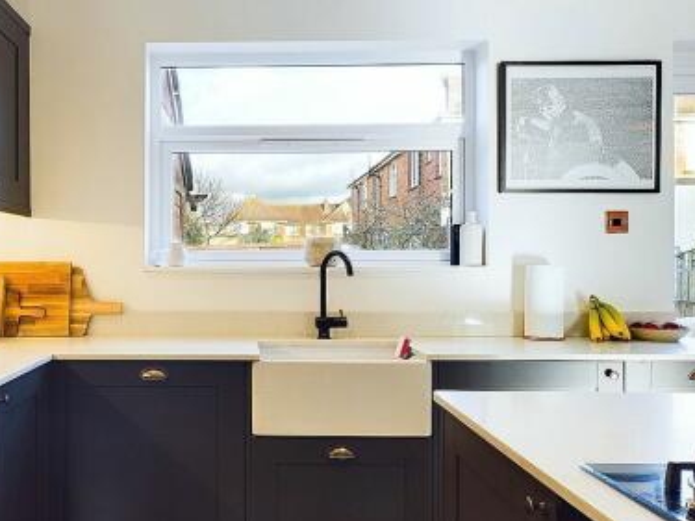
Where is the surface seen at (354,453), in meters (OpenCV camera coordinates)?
(0.00, 0.65, 2.67)

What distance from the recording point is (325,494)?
2.68 m

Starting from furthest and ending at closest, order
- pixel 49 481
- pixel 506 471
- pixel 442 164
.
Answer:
pixel 442 164 > pixel 49 481 > pixel 506 471

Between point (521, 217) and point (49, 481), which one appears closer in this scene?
point (49, 481)

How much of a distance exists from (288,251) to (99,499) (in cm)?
139

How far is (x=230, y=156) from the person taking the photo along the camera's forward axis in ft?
11.2

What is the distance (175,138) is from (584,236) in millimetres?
1851

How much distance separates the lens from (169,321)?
317 centimetres

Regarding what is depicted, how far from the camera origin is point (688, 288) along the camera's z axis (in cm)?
384

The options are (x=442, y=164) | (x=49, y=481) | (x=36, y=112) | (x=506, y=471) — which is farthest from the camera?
(x=442, y=164)

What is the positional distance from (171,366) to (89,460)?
1.42ft

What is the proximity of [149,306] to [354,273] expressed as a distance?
900 mm

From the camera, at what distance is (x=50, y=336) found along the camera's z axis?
2921mm

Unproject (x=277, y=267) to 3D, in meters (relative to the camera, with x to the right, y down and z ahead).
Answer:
(-0.33, 0.03, 3.26)

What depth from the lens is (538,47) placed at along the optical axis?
341 cm

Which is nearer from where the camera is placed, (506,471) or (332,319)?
(506,471)

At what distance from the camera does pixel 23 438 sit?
7.36 ft

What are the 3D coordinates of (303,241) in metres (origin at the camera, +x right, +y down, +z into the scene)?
(-0.23, -0.09, 3.47)

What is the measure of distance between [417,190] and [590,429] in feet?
6.89

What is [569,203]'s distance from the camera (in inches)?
137

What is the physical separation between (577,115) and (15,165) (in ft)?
7.86

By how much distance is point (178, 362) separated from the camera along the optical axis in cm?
257

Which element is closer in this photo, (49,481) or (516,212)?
(49,481)
